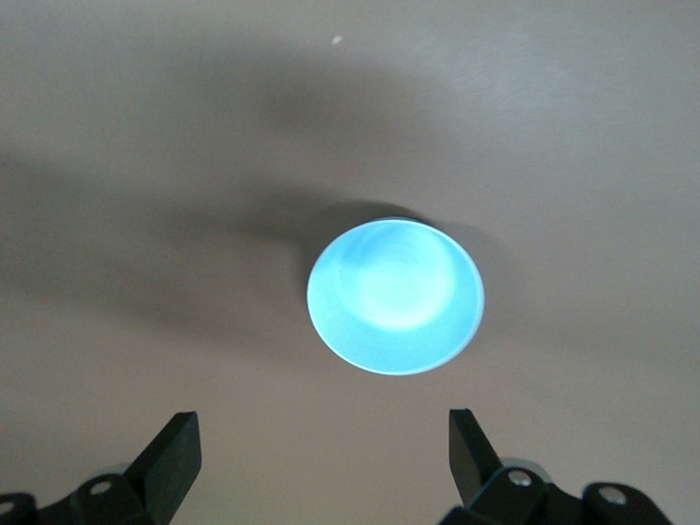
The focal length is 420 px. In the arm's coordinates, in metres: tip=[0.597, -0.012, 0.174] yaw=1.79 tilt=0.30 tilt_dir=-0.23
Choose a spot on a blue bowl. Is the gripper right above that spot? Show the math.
Blue bowl: at (395, 292)
Going straight down, the gripper lands at: (365, 258)
Error right in the picture ≈ 0.023 m
Error up in the picture ≈ -0.028 m
Picture right, in the arm's axes = (cos(yaw), sin(yaw)) = (cos(1.79), sin(1.79)) = (-0.217, 0.976)
Picture up, in the arm's axes = (-sin(yaw), cos(yaw)) = (-0.976, -0.217)
Move = error right · picture right + error up · picture up = 0.023 · (-0.217, 0.976) + (-0.028) · (-0.976, -0.217) = (0.022, 0.029) m
Target = tip + move = (0.597, -0.012) + (0.022, 0.029) = (0.619, 0.017) m
Distance to move = √(0.022² + 0.029²) = 0.036 m
Lined up (within 0.02 m)? 0.036 ≥ 0.02, so no
